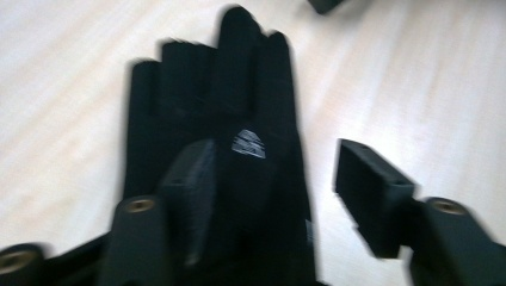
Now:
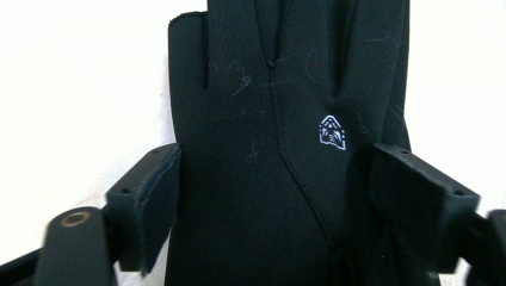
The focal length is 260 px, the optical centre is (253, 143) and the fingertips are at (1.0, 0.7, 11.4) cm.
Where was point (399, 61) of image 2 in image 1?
[290, 96]
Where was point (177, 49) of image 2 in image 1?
[136, 88]
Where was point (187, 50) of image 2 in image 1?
[146, 89]
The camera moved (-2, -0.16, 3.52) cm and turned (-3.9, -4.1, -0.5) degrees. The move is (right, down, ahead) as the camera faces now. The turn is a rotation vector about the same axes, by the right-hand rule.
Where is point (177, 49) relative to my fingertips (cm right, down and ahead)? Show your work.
In image 1: (136, 88)
Lens distortion: small
Corrected for the turn = (136, 88) rotated by (3.9, 4.1, 0.5) degrees = (157, 70)
Shift in y = 70 - 49 = 21 px
Pixels from centre = 70 - 143 = -73 px
Depth = (focal length × move down - pixels from centre × move ahead) / shift = (260 × (-0.16) - (-73) × 3.52) / 21 = (-41.6 - (-256.96)) / 21 = 215.36 / 21 = 10.3 cm
Right of the camera = (x - centre x) × depth / focal length = (177 - 253) × 10.3 / 260 = -3.0 cm
Down from the camera = (y - centre y) × depth / focal length = (49 - 143) × 10.3 / 260 = -3.7 cm
Offset = (right, down, depth) - fingertips = (-3.0, -3.7, 10.3) - (1.0, 0.7, 11.4) = (-4.0, -4.4, -1.1) cm
Would the fingertips close on that exact spot? no
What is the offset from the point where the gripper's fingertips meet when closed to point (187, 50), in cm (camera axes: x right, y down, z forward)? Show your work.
In image 1: (146, 89)
Lens distortion: small
Corrected for the turn = (146, 89) rotated by (3.9, 4.1, 0.5) degrees = (166, 71)
Shift in x = 166 - 187 = -21 px
Pixels from centre = 166 - 253 = -87 px
Depth = (focal length × move right - pixels from centre × move ahead) / shift = (260 × (-2) - (-87) × 3.52) / (-21) = (-520 - (-306.24)) / (-21) = -213.76 / (-21) = 10.2 cm
Right of the camera = (x - centre x) × depth / focal length = (187 - 253) × 10.2 / 260 = -2.6 cm
Down from the camera = (y - centre y) × depth / focal length = (50 - 143) × 10.2 / 260 = -3.6 cm
Offset = (right, down, depth) - fingertips = (-2.6, -3.6, 10.2) - (1.0, 0.7, 11.4) = (-3.6, -4.3, -1.2) cm
Would the fingertips close on that exact spot? no
